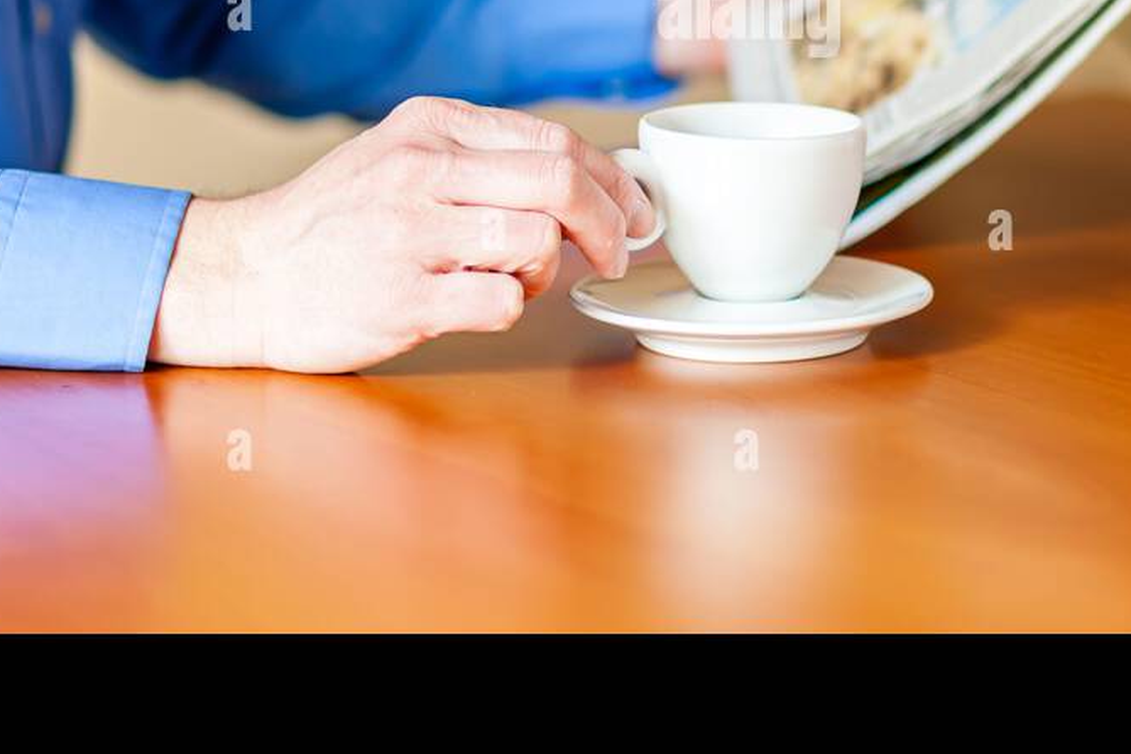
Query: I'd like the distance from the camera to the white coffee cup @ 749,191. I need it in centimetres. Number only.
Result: 118.3
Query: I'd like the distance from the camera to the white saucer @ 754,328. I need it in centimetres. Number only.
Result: 117.7
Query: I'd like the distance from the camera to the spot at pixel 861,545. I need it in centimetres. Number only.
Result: 101.2
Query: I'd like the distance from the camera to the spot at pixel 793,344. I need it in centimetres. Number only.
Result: 120.0
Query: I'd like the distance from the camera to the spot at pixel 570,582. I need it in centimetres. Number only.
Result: 98.4
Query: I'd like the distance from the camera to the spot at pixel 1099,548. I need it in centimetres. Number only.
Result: 101.0
